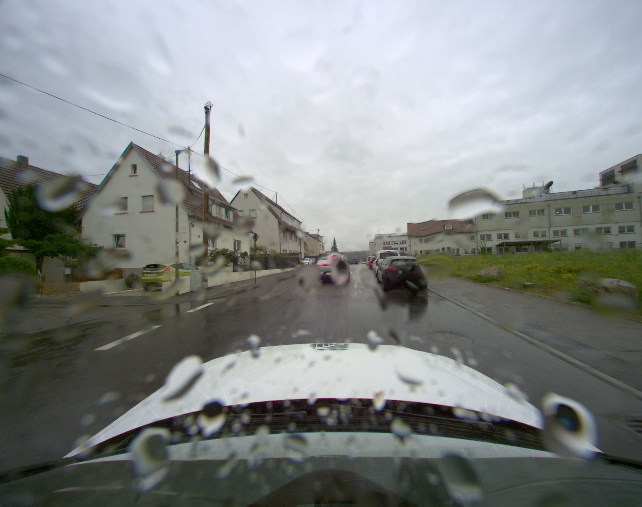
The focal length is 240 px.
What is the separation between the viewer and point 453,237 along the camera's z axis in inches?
2373

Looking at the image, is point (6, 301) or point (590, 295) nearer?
point (590, 295)

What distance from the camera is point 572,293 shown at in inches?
250

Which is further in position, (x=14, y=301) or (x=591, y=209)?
(x=591, y=209)

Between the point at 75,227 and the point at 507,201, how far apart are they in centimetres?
7599

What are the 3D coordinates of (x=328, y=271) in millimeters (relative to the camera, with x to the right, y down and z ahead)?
(158, 1024, 12780)

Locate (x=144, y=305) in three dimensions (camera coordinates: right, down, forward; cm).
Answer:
(-669, 194, 889)

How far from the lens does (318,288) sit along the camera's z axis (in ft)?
41.6

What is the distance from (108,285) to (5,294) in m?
4.49

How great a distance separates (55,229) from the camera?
1683 centimetres

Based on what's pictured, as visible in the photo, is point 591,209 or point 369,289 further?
point 591,209

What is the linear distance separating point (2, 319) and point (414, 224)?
7051 centimetres

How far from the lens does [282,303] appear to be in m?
7.75

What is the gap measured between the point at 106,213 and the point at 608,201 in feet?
270

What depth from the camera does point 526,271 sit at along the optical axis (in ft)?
33.6

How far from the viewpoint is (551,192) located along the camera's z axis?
5568cm

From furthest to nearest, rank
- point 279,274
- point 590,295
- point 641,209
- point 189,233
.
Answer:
point 641,209 > point 279,274 > point 189,233 > point 590,295

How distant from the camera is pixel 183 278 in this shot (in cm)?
1081

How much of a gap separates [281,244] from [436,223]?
47942 millimetres

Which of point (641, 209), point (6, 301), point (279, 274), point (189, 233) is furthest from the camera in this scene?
point (641, 209)

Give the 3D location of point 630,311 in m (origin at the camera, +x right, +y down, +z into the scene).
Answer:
(6.23, 1.20, 4.91)

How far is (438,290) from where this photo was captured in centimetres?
959

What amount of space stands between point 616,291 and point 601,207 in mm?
69328
